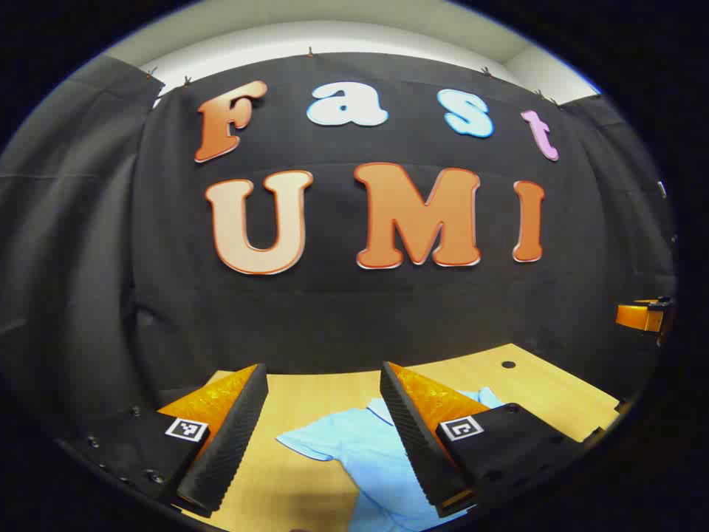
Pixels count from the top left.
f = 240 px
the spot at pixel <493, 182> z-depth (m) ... 0.555
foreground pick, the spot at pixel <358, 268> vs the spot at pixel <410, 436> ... spot at pixel <410, 436>
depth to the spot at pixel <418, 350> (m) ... 0.664
